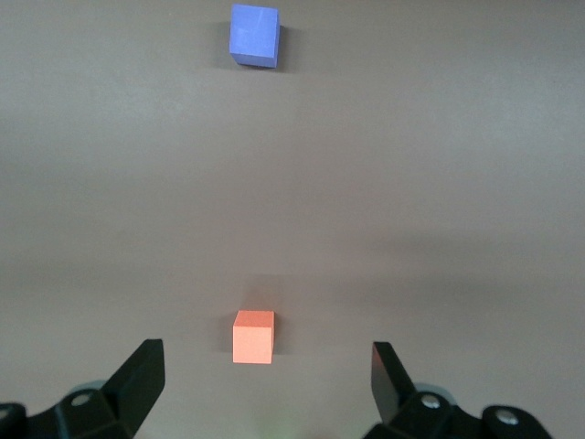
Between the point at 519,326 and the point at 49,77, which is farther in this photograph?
the point at 519,326

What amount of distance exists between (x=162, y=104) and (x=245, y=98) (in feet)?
0.41

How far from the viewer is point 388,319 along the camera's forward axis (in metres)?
0.60

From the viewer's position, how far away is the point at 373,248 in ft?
1.88

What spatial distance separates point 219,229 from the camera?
0.57m

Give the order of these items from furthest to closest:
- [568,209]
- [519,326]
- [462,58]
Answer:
1. [519,326]
2. [568,209]
3. [462,58]

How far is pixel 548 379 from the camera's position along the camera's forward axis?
0.62 meters

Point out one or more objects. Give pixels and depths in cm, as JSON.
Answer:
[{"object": "orange block", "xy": [252, 336], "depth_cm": 54.2}, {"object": "purple block", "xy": [252, 35], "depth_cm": 46.0}]

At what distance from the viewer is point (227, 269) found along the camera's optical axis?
1.904 ft

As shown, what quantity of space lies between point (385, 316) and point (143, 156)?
469mm

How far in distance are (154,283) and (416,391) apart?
1.790 feet

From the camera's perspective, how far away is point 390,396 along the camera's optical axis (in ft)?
0.40

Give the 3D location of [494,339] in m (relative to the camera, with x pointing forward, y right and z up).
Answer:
(0.606, 0.344, -0.205)

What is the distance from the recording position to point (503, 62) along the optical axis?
0.52 m

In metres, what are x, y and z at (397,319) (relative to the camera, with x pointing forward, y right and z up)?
(0.599, 0.174, -0.167)

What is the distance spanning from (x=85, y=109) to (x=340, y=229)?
1.417 feet

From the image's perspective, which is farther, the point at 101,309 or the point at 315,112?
the point at 101,309

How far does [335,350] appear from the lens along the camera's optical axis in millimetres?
610
